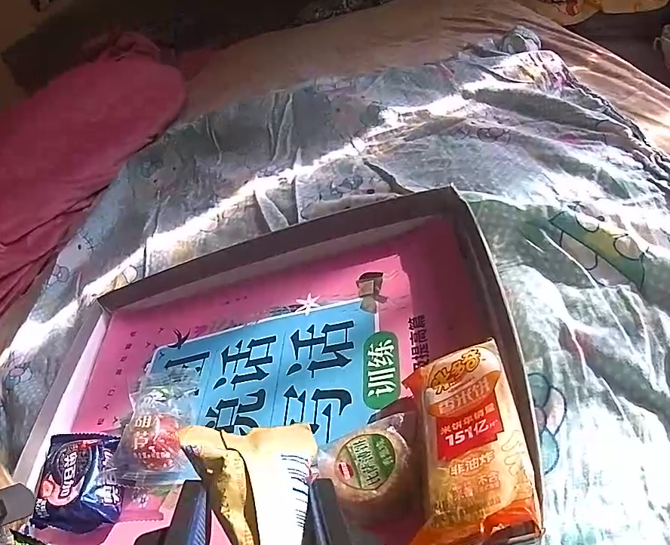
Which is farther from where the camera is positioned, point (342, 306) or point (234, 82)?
point (234, 82)

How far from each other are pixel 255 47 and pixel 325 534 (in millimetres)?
1589

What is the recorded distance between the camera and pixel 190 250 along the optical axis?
1.396 ft

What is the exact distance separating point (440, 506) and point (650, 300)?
169 millimetres

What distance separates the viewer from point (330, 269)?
0.315 meters

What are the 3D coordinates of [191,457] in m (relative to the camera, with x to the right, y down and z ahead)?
(-0.037, 0.047, 0.108)

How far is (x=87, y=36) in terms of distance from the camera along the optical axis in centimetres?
178.1

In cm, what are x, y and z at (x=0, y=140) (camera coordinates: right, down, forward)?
(-59.6, -28.7, 67.9)

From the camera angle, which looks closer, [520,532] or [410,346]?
[520,532]

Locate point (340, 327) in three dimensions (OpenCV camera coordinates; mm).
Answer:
(3, 32, 270)

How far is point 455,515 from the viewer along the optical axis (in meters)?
0.124

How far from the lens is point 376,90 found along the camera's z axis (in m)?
0.536

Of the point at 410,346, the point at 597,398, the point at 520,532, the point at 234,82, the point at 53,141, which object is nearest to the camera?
the point at 520,532

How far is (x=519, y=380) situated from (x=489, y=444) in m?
0.045

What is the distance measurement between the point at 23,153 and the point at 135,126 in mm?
244

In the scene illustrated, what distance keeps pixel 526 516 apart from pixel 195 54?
1991mm

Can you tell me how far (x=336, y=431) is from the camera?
0.215 meters

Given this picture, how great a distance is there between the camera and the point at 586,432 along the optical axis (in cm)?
17.8

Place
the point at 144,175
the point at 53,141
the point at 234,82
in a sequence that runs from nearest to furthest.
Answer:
the point at 144,175, the point at 53,141, the point at 234,82

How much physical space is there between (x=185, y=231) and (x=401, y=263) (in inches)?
10.03

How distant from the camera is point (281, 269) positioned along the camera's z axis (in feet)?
1.094

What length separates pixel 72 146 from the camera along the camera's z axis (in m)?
0.735

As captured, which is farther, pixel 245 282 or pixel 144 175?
pixel 144 175
